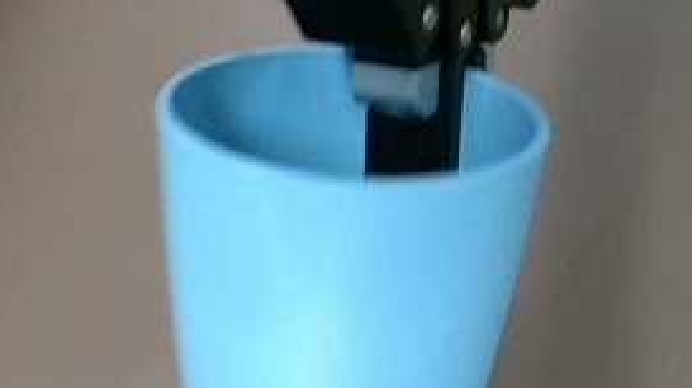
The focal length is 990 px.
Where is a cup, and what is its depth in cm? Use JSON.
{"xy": [340, 295], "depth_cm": 24.7}
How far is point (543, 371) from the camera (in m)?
0.501
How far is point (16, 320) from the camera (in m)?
0.564
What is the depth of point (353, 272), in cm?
24.4
